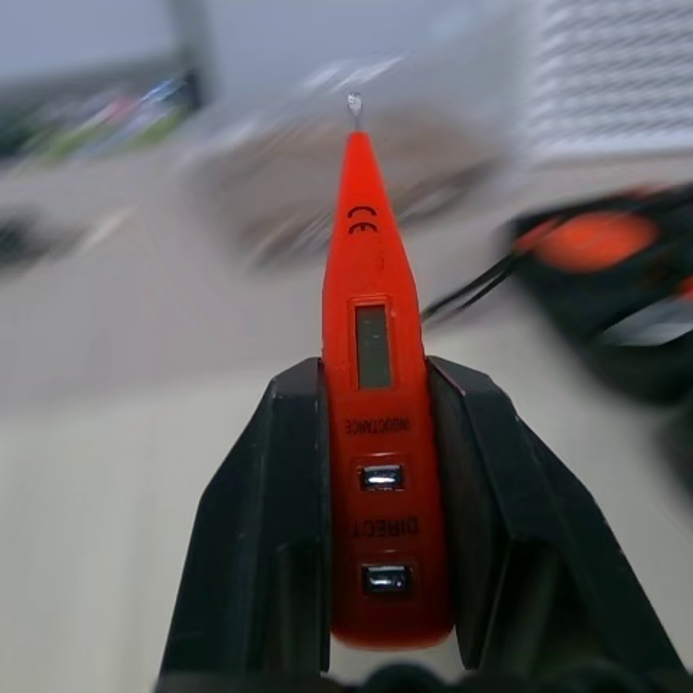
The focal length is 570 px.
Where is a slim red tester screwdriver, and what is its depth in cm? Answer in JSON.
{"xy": [391, 605], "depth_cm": 7.1}
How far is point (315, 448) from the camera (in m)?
0.07
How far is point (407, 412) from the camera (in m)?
0.08
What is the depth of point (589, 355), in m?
0.24
